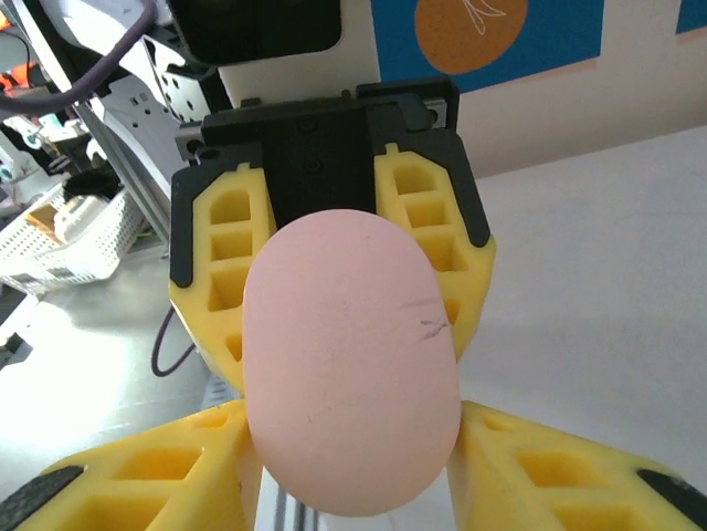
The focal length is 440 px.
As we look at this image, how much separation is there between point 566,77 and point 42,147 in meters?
1.253

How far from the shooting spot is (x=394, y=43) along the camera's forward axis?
0.646 meters

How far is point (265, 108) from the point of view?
137 millimetres

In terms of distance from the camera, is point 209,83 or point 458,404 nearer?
point 458,404

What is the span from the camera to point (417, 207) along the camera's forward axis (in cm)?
11.4

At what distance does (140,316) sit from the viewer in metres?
0.681

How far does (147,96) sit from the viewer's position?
422 millimetres

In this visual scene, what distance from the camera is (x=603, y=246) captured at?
20.95 inches

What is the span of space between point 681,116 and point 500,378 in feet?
2.019

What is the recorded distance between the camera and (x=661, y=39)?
2.123 feet

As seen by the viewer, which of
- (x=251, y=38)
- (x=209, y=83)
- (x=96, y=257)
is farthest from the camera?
(x=96, y=257)

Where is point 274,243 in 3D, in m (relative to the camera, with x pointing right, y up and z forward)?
(-0.015, 0.004, 0.087)

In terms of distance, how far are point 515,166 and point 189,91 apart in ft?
2.153

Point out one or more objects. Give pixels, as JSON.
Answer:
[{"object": "white basket", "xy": [77, 227]}]

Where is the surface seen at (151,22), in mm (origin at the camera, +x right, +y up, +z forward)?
(-120, 146, 259)

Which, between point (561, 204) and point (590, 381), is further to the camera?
point (561, 204)

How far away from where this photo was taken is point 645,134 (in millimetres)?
739

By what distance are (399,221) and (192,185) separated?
0.188 ft
